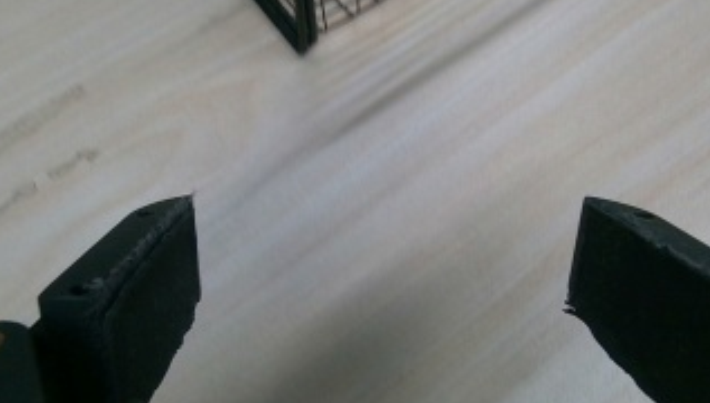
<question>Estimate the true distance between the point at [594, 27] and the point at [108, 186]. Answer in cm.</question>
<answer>18.0</answer>
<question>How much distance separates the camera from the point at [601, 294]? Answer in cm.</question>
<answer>9.0</answer>
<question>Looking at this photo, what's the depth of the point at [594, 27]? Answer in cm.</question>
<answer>17.5</answer>
